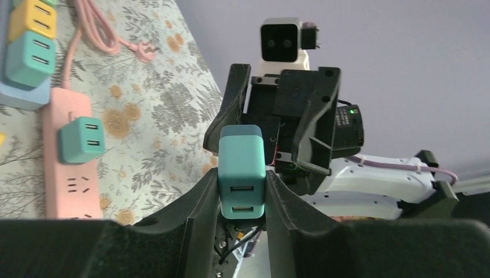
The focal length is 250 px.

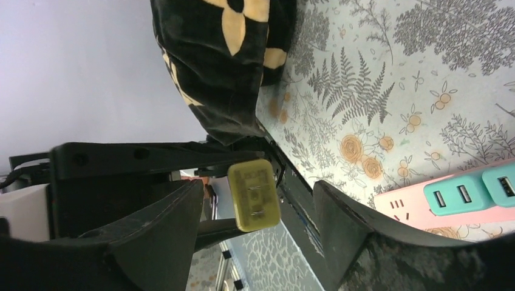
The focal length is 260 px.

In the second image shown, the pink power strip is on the right.
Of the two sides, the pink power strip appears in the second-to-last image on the left.
